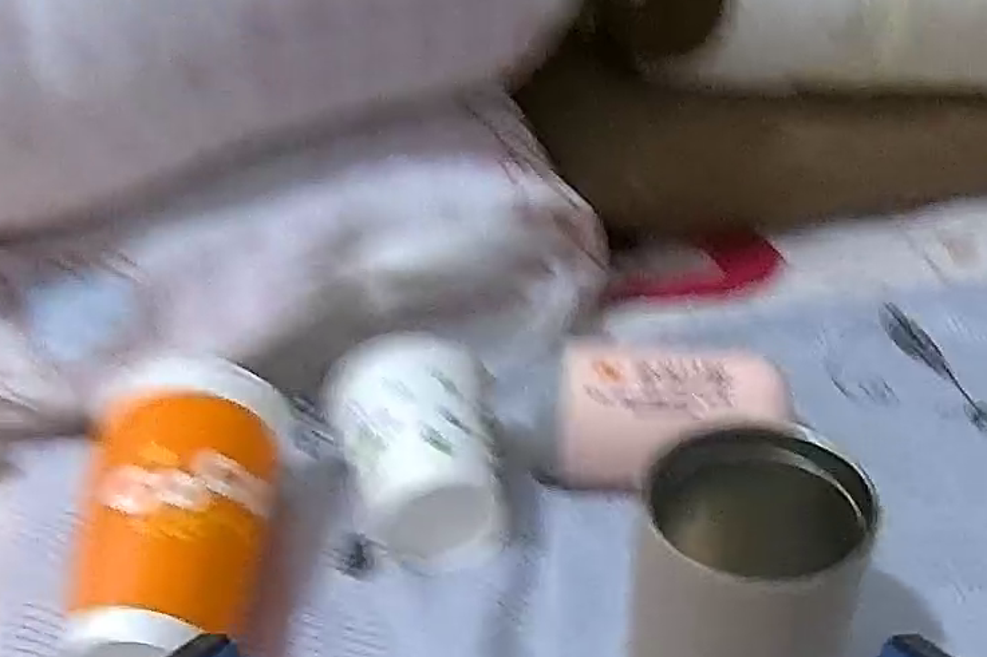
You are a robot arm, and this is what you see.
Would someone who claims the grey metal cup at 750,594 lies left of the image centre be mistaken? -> yes
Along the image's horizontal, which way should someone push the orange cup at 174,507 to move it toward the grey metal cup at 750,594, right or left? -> right
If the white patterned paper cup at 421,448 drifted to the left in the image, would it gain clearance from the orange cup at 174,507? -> no
